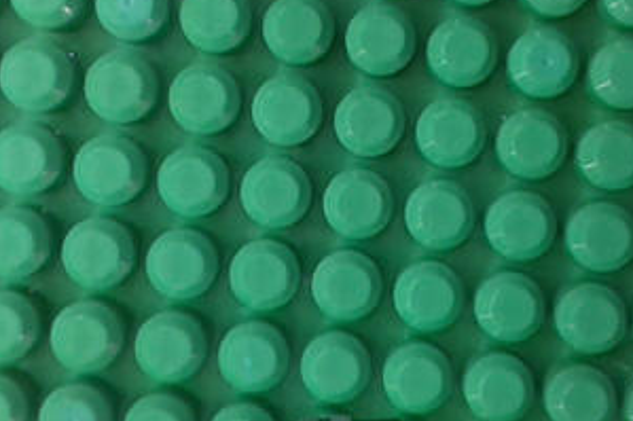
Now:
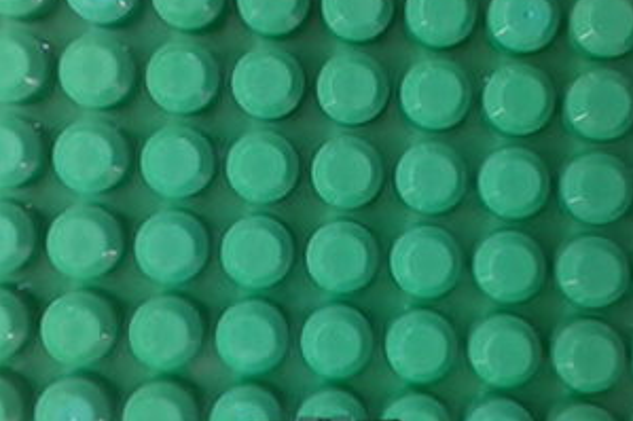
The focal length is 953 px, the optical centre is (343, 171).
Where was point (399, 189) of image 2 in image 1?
[407, 223]
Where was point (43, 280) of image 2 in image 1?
[56, 284]
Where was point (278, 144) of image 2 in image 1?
[292, 172]
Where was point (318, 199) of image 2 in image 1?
[328, 228]
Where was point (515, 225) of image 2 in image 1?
[518, 266]
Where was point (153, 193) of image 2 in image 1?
[168, 210]
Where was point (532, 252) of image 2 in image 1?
[533, 294]
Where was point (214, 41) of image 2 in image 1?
[238, 63]
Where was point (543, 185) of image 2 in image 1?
[549, 229]
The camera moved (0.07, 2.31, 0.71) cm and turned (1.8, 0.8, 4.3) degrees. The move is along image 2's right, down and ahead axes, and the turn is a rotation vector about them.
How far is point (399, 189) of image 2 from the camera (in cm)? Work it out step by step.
Same point in image 1: (407, 223)
Lens distortion: small
With the camera's turn undone = (407, 223) rotated by (-1.8, -0.8, -4.3) degrees = (399, 249)
Shift in y = 249 - 189 = 60 px
Pixels from centre = 249 - 171 = 78 px
Depth = (focal length * move down - pixels from centre * move ahead) / shift = (953 * 2.31 - 78 * 0.71) / 60 = (2201.43 - 55.38) / 60 = 2146.05 / 60 = 35.8 cm
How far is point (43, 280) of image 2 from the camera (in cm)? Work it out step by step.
Same point in image 1: (56, 284)
Lens distortion: small
With the camera's turn undone = (56, 284) rotated by (-1.8, -0.8, -4.3) degrees = (51, 337)
Shift in y = 337 - 280 = 57 px
Pixels from centre = 337 - 171 = 166 px
Depth = (focal length * move down - pixels from centre * move ahead) / shift = (953 * 2.31 - 166 * 0.71) / 57 = (2201.43 - 117.86) / 57 = 2083.57 / 57 = 36.6 cm
